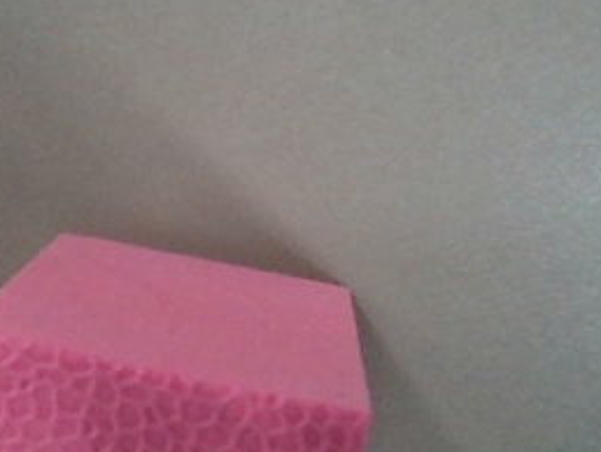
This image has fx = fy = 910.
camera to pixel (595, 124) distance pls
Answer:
7.0 inches
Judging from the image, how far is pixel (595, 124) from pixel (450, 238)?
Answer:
1.3 inches
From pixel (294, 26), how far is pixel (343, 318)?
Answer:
2.2 inches
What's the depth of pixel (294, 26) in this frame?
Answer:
6.8 inches
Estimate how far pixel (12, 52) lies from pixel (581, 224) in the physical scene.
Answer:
4.5 inches
